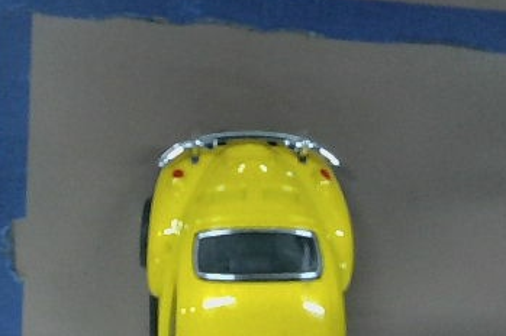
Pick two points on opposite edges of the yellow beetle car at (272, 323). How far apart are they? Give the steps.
True span ≈ 4.0 cm
Edge pixels: (155, 323), (344, 323)
Span in pixels = 344 - 155 = 189 px
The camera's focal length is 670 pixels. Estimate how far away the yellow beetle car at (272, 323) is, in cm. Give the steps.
Distance = focal length · true span / span in pixels = 670 · 4.0 / 189 = 14.2 cm
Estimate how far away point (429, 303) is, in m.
0.173
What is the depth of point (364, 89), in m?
0.164
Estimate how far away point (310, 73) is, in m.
0.164
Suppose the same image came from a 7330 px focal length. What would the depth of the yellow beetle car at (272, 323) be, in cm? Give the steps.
Distance = focal length · true span / span in pixels = 7330 · 4.0 / 189 = 155.1 cm
